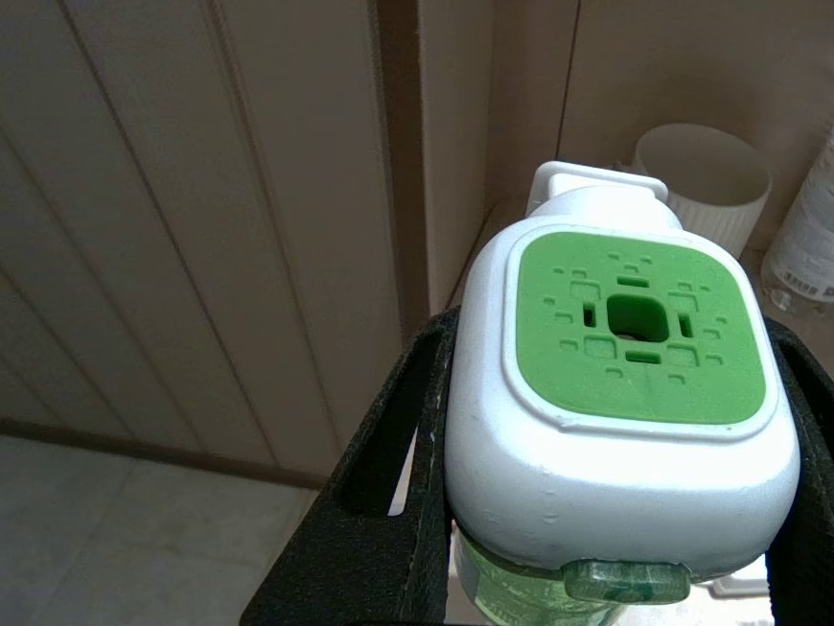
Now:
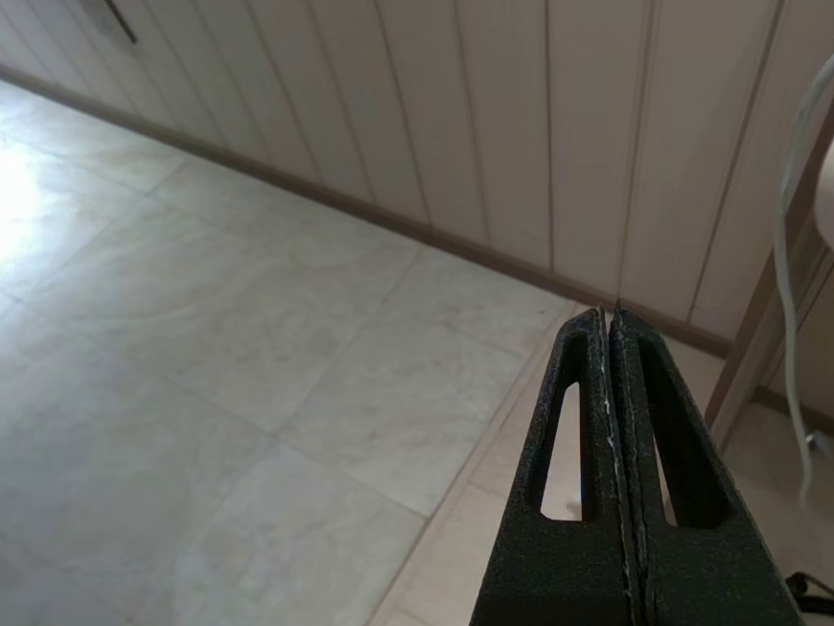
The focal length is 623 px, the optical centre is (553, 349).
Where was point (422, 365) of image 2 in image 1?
[146, 604]
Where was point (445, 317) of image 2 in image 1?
[166, 541]
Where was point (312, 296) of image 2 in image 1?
out of view
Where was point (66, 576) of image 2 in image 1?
out of view
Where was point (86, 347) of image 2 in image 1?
out of view
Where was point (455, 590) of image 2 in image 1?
out of view
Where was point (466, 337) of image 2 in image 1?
[193, 559]
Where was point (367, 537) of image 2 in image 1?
out of view
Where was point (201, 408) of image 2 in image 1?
out of view
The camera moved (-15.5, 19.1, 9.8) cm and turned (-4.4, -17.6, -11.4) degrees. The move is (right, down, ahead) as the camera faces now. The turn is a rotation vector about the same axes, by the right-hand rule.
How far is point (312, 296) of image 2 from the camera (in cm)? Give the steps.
Match in image 1: out of view, so can't triangulate
Depth by eye ~ 113.4 cm
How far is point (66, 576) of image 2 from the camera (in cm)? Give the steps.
Match in image 1: out of view, so can't triangulate
Depth by eye ~ 87.2 cm
